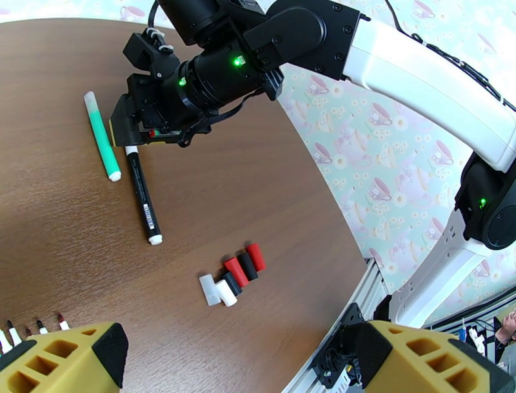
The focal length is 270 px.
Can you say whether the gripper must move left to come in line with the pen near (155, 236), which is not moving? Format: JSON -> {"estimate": true}
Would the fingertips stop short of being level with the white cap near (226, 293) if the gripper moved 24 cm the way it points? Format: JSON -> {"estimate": false}
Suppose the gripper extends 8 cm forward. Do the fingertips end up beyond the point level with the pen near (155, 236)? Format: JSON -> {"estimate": false}
